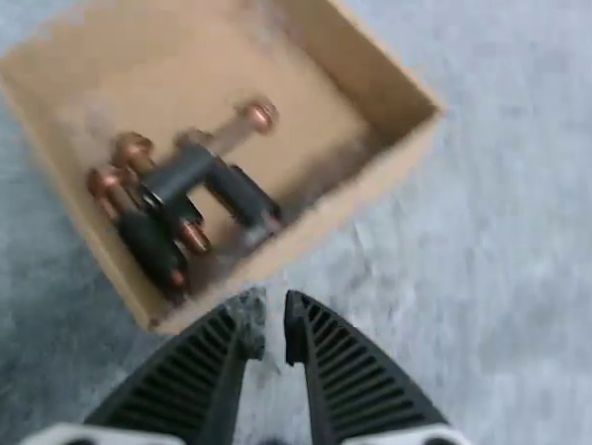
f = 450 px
the surface at [462, 376] distance from lens ... 0.199 m.
the surface at [135, 114] ↔ the surface at [462, 376] distance ... 0.217 m.
the surface at [5, 151] depth beyond the surface at [240, 241] ... 0.034 m.
which farther the surface at [66, 272] or the surface at [323, 336] ... The surface at [66, 272].
straight-line distance the surface at [323, 336] to the surface at [66, 272] ... 0.166 m.
the surface at [260, 254] distance from viewpoint ... 0.175 m.
the surface at [135, 114] camera range ... 0.254 m.
